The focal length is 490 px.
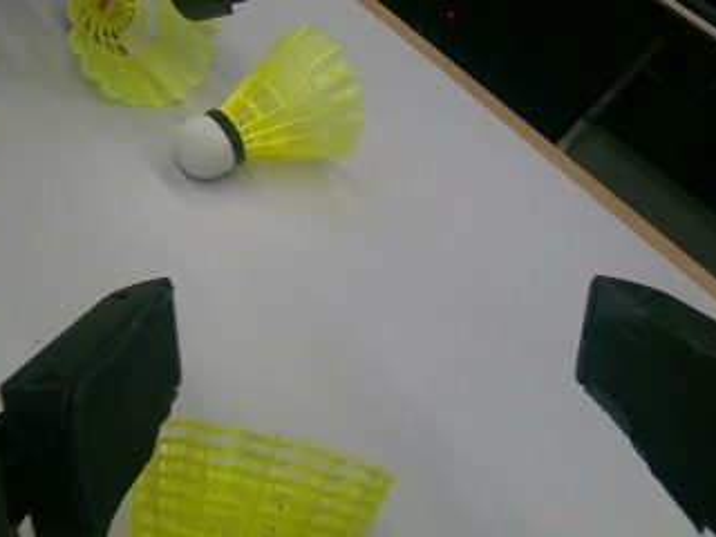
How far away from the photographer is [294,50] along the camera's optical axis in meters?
0.22

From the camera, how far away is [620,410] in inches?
3.40

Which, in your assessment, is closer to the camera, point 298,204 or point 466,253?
point 298,204

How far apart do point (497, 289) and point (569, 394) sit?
6.1 centimetres

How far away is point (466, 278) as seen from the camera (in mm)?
253

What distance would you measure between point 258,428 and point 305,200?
0.12 meters

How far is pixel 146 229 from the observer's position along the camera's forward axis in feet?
0.61

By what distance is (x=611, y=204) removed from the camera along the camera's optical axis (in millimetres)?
461

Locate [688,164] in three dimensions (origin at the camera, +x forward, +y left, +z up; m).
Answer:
(1.487, -0.985, 0.311)

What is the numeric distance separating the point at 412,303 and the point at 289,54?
12.5cm

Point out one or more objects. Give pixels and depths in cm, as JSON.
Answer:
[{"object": "white cork", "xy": [204, 148], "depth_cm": 19.9}]

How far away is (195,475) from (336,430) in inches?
2.10

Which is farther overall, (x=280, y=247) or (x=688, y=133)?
(x=688, y=133)

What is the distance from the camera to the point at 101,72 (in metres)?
0.22

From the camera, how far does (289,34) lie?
0.22 meters

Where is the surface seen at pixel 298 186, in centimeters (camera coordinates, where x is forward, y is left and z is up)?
(24.2, 3.0, 4.1)

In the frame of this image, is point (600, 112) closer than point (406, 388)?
No

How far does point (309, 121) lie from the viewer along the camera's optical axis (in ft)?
0.72
